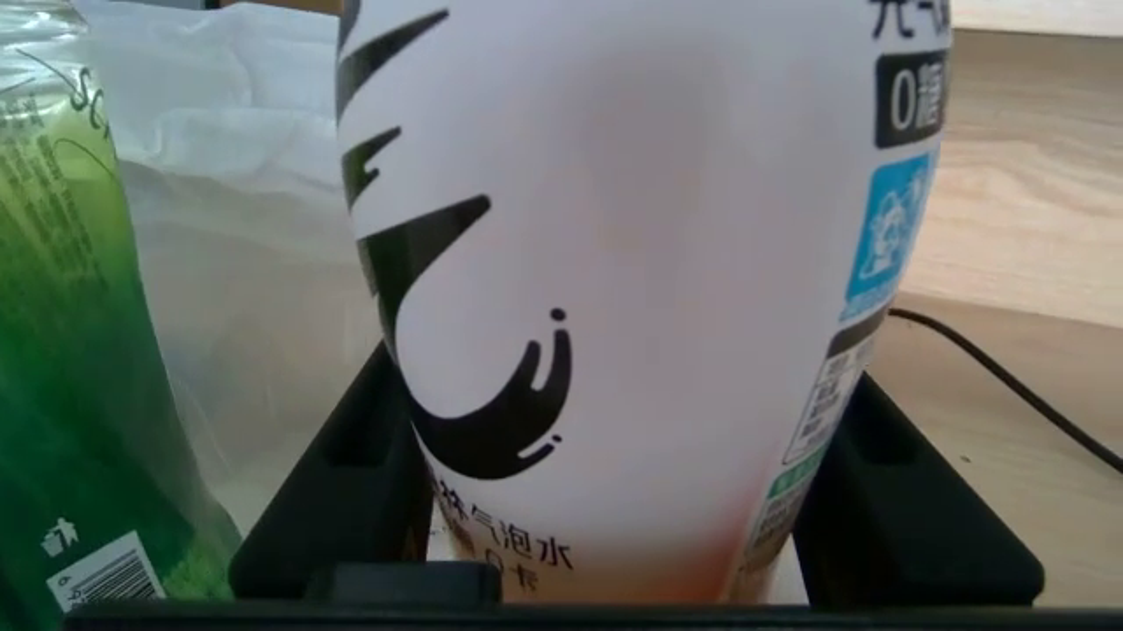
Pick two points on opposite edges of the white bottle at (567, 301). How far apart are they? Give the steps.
Actual span: about 5.8 cm
Opposite edges: (378, 301), (890, 301)
Apparent span = 890 - 378 = 512 px
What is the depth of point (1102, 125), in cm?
28.7
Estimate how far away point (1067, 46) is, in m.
0.28
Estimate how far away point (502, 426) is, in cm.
6.5
